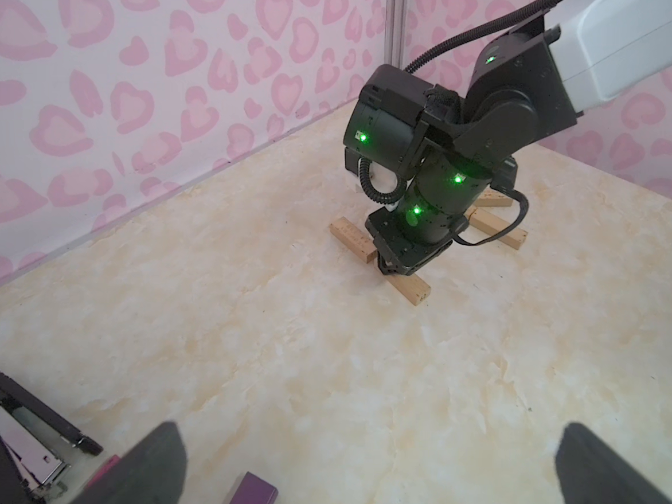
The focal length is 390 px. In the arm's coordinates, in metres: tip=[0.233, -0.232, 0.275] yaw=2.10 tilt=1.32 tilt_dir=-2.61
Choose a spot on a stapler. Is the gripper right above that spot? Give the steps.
Stapler: at (16, 470)
Where the gripper would land: below the image
Gap right in the image: about -0.281 m
Gap up in the image: about 0.070 m
Image right, in the arm's axes = (cos(yaw), sin(yaw)) = (cos(2.10), sin(2.10)) = (-0.505, 0.863)
Image up, in the arm's axes = (-sin(yaw), cos(yaw)) = (-0.863, -0.505)
Move = gap right * image right + gap up * image up = -0.281 * (-0.505, 0.863) + 0.070 * (-0.863, -0.505) = (0.081, -0.278) m
Target = tip + move = (0.233, -0.232) + (0.081, -0.278) = (0.314, -0.510) m
Length of the move = sqrt(0.081^2 + (-0.278)^2) = 0.290 m
Lined up (within 0.02 m)? 0.290 >= 0.02, so no
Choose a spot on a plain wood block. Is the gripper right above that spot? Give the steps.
Plain wood block: at (353, 238)
Where the gripper would land: below the image
Gap right in the image: about -0.020 m
Gap up in the image: about 0.335 m
Image right, in the arm's axes = (cos(yaw), sin(yaw)) = (cos(2.10), sin(2.10)) = (-0.505, 0.863)
Image up, in the arm's axes = (-sin(yaw), cos(yaw)) = (-0.863, -0.505)
Move = gap right * image right + gap up * image up = -0.020 * (-0.505, 0.863) + 0.335 * (-0.863, -0.505) = (-0.279, -0.186) m
Target = tip + move = (0.233, -0.232) + (-0.279, -0.186) = (-0.046, -0.418) m
Length of the move = sqrt((-0.279)^2 + (-0.186)^2) = 0.335 m
Lined up (within 0.02 m)? 0.335 >= 0.02, so no
